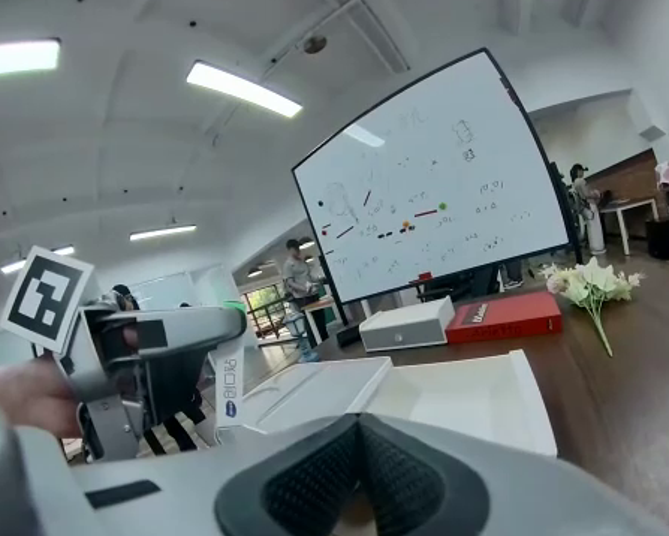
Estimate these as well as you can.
deeper of the spot at (425, 240) and the spot at (318, 240): the spot at (318, 240)
the spot at (319, 222)/the spot at (166, 205) farther from lens: the spot at (166, 205)
depth to the spot at (198, 262): 16.5 ft
depth of the spot at (379, 304): 10.8 ft
the spot at (321, 98) camera distance: 10.3 ft
Euclidean the spot at (166, 205)–the spot at (425, 240): 16.7 ft
